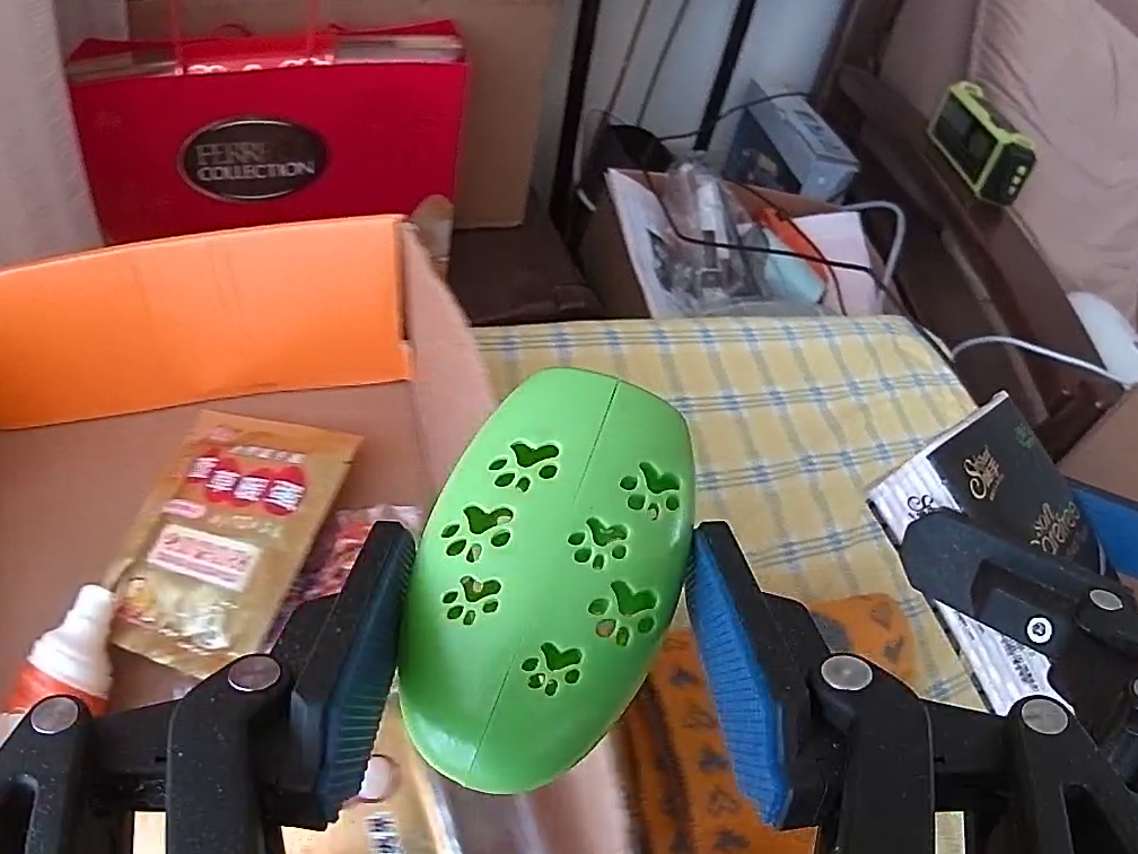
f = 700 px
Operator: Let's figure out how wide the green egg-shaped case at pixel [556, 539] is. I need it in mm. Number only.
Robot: 41
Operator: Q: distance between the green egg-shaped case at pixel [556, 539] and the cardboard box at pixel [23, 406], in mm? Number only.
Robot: 303
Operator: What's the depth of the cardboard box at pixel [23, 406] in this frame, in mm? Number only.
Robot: 267
